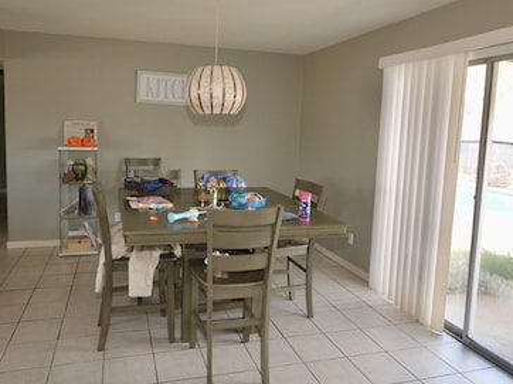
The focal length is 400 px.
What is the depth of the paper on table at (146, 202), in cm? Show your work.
Edge pixels: (127, 202), (173, 203)
True size ~ 35.3 cm
Size in pixels = sqrt((173 - 127)**2 + (203 - 202)**2) = 46 px
Distance = focal length * true size / size in pixels = 400 * 35.3 / 46 = 307.0 cm
